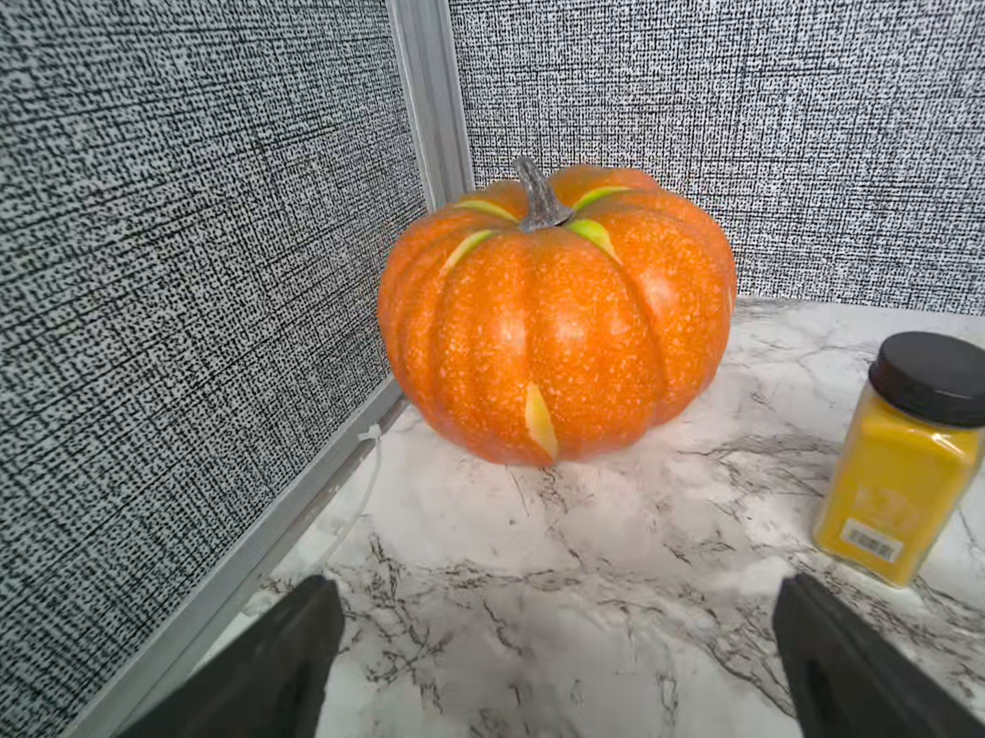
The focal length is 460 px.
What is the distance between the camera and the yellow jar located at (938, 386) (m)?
Roughly 0.171 metres from the viewpoint.

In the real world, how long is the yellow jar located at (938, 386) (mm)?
Roughly 105 millimetres.

